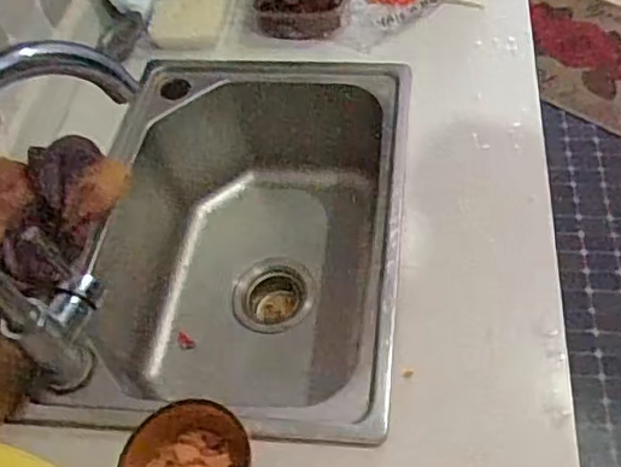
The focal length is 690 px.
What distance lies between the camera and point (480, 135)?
76.9 centimetres

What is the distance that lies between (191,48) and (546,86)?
1208 millimetres

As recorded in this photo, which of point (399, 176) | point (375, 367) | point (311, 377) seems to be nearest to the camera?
point (375, 367)

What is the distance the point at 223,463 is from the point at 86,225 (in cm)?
29.6

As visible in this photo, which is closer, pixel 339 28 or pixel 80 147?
pixel 80 147

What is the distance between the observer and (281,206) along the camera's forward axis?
1002 millimetres

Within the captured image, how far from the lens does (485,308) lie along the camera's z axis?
66.9 cm

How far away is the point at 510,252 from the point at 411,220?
107 millimetres

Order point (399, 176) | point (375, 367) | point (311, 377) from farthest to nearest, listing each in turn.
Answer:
point (311, 377) > point (399, 176) > point (375, 367)

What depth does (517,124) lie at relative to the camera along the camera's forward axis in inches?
30.45

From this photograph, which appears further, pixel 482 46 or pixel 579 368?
pixel 482 46

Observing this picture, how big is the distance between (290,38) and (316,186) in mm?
213

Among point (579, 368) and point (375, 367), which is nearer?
point (375, 367)

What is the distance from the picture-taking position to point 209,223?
994 mm

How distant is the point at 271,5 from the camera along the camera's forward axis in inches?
35.14

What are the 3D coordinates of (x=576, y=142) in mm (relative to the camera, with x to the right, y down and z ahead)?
(684, -231, 1706)

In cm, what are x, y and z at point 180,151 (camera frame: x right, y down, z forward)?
(-17.4, -11.1, 94.0)

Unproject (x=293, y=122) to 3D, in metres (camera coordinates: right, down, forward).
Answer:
(-0.022, -0.150, 0.928)

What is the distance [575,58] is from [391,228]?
139.4 centimetres

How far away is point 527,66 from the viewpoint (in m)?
0.840

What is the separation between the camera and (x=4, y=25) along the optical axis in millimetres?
767

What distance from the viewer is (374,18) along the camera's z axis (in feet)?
2.959

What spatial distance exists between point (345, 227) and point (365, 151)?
108 mm
